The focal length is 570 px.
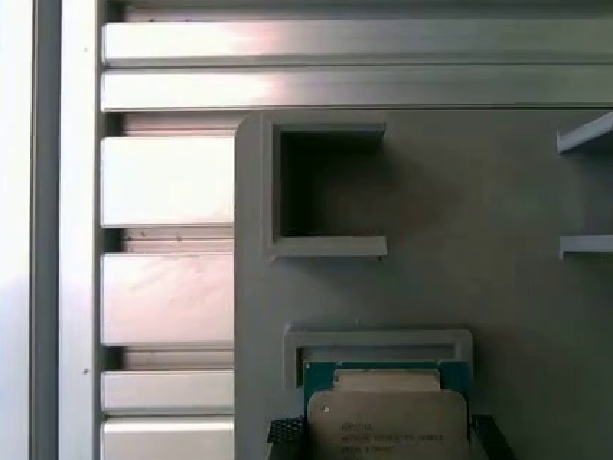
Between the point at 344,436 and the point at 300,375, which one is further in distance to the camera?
the point at 300,375

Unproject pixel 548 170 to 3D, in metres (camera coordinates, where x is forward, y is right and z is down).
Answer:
(0.185, 0.081, -0.020)

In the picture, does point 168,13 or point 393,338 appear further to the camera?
point 168,13

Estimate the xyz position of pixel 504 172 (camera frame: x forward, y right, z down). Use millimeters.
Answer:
(186, 66, -19)

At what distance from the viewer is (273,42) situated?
0.198m

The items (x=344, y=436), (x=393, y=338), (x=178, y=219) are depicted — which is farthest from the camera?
(x=178, y=219)

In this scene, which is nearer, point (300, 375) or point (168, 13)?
point (300, 375)

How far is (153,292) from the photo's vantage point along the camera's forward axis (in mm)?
200

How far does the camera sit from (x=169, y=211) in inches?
7.86

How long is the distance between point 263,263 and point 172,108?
0.062m

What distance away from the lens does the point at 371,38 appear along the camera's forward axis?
0.195 metres

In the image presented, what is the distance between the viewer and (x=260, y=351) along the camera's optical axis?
0.622ft

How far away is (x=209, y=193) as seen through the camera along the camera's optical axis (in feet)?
0.652

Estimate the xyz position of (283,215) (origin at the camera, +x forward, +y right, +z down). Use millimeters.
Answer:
(160, -6, -4)

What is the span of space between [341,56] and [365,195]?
1.95 inches

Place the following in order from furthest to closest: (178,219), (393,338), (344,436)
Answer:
(178,219), (393,338), (344,436)

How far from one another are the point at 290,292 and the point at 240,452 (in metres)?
0.054

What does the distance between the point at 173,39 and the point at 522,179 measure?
0.422 ft

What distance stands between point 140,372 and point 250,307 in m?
0.045

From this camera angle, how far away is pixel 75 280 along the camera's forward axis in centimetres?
20.2

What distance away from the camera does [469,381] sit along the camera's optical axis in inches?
6.20

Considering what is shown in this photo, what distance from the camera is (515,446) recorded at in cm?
18.4

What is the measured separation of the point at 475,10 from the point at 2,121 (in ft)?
0.553
